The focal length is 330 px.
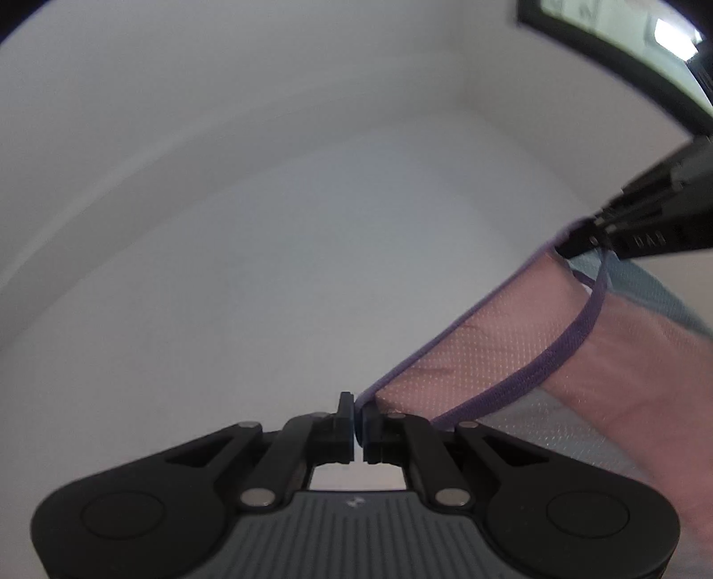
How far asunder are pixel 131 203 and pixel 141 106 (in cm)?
42.7

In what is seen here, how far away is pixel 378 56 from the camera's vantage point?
1.089 meters

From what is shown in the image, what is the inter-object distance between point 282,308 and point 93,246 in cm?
102.7

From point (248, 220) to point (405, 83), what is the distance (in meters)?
0.954

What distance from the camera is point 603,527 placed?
1.67 inches

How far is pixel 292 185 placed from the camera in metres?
1.242

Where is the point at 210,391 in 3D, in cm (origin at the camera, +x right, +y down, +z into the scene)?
(-45.6, 21.1, 93.2)

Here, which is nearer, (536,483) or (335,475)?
(536,483)

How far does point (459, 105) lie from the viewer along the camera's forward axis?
1.409 metres

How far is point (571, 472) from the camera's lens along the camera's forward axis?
6.0 centimetres

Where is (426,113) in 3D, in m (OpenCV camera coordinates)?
(0.337, -1.040, 1.393)

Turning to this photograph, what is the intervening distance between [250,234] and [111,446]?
0.941 meters

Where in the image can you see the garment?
(503, 351)

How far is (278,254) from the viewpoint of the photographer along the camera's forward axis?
1.106 m

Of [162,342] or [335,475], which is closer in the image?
[335,475]

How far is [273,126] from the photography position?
46.06 inches

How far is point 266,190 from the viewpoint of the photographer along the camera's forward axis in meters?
1.246

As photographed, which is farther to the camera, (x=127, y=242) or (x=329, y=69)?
(x=127, y=242)
